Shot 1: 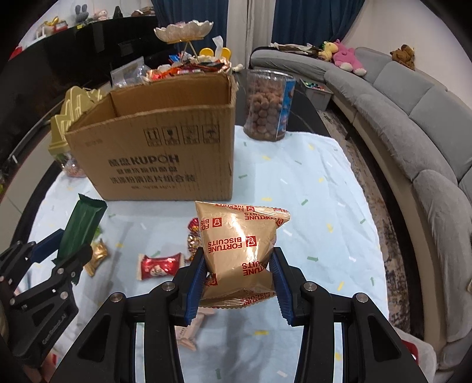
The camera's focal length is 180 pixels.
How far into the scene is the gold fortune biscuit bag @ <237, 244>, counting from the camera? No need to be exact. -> The gold fortune biscuit bag @ <237, 244> sits 100 mm from the camera.
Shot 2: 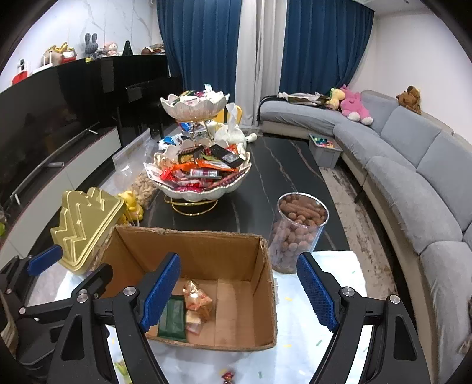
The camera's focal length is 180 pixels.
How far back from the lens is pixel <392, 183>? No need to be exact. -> Measured from the camera, pixel <392, 183> is 698 mm away.
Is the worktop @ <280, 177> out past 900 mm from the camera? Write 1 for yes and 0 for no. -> 0
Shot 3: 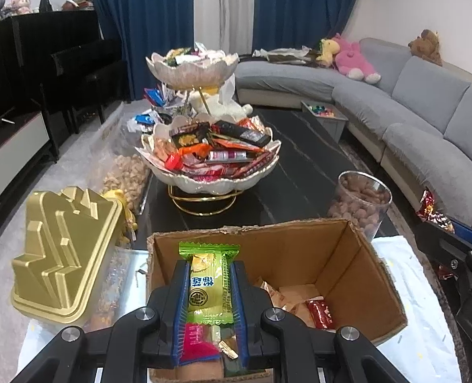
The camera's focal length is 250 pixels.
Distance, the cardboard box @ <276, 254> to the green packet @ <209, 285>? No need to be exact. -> distance from the cardboard box @ <276, 254> to the green packet @ <209, 285> is roughly 192 mm
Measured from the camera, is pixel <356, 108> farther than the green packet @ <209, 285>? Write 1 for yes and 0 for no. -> 1
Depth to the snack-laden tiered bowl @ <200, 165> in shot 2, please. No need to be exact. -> The depth of the snack-laden tiered bowl @ <200, 165> in shot 2 is 419 mm.
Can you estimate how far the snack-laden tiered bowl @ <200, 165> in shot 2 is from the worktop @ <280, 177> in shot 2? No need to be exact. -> Between the worktop @ <280, 177> in shot 2 and the snack-laden tiered bowl @ <200, 165> in shot 2, the distance is 318 mm.
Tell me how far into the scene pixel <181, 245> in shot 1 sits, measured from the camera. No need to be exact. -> Along the camera's viewing axis, pixel <181, 245> in shot 1 is 229 mm out.
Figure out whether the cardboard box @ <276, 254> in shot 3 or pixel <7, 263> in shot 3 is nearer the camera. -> In the depth comparison of pixel <7, 263> in shot 3 and the cardboard box @ <276, 254> in shot 3, the closer one is the cardboard box @ <276, 254> in shot 3.
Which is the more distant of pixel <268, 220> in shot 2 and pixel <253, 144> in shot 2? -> Between pixel <268, 220> in shot 2 and pixel <253, 144> in shot 2, the greater distance from the camera belongs to pixel <253, 144> in shot 2.
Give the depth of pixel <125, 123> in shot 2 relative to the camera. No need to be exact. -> The estimated depth of pixel <125, 123> in shot 2 from the camera is 1398 mm.
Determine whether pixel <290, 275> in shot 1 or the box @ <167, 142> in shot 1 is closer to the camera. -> Measured from the camera, the closer of pixel <290, 275> in shot 1 and the box @ <167, 142> in shot 1 is pixel <290, 275> in shot 1.
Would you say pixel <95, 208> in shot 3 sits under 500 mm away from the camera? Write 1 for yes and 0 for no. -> 1
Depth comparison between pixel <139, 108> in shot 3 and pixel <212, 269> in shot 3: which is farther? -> Of the two, pixel <139, 108> in shot 3 and pixel <212, 269> in shot 3, the farther is pixel <139, 108> in shot 3.
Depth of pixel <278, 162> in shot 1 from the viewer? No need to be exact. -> The distance from the camera to pixel <278, 162> in shot 1 comes out to 330 mm.
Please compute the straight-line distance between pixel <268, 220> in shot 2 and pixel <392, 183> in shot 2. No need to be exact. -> Taking depth into account, pixel <268, 220> in shot 2 and pixel <392, 183> in shot 2 are 780 mm apart.
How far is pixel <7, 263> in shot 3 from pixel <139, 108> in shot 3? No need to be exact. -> Straight-line distance, pixel <7, 263> in shot 3 to pixel <139, 108> in shot 3: 1786 mm.
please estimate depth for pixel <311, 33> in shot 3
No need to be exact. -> Looking through the camera, pixel <311, 33> in shot 3 is about 2119 mm away.
